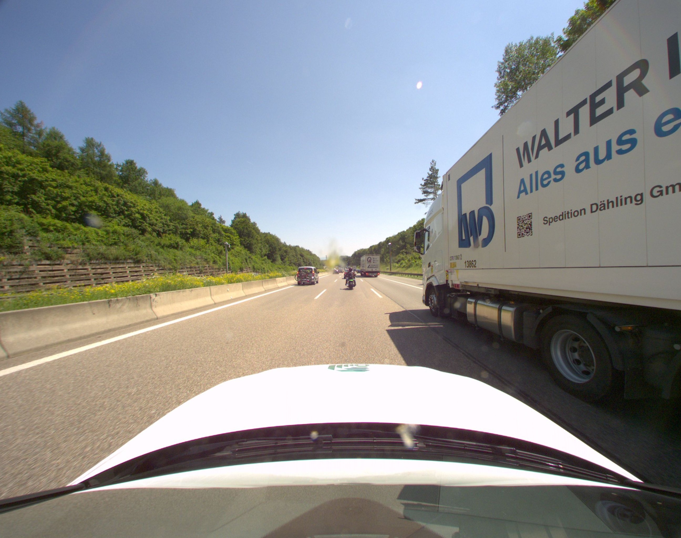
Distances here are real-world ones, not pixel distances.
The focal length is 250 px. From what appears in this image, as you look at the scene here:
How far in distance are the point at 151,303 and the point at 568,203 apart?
10402 millimetres

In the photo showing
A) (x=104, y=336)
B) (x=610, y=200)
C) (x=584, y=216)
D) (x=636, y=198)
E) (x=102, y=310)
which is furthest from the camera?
(x=102, y=310)

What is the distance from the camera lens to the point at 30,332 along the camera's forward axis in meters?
5.04

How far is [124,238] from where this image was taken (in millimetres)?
34514

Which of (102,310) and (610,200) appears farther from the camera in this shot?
(102,310)

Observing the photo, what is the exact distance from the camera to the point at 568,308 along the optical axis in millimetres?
3863

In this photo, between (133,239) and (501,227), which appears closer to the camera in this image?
(501,227)

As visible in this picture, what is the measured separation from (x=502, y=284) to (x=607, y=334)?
1.72 metres

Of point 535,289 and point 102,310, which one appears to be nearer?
point 535,289

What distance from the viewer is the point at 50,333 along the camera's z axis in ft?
17.6

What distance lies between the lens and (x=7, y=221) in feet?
73.9

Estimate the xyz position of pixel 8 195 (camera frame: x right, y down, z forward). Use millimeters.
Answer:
(-35141, -7419, 26587)

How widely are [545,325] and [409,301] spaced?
8094mm

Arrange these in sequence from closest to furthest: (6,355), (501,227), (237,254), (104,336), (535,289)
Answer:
(535,289) → (501,227) → (6,355) → (104,336) → (237,254)

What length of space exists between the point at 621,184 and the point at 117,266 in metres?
43.6

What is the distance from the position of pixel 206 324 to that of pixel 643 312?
8660 mm

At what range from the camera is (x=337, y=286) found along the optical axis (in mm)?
22052

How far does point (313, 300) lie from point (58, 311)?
8.57m

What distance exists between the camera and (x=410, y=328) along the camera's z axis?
6433 mm

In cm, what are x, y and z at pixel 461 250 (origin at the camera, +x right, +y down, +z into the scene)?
(263, -38, 578)

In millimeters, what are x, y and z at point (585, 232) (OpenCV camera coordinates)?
(2584, -367, 2743)

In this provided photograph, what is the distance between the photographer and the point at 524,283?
3.71m

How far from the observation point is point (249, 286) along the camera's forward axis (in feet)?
53.3
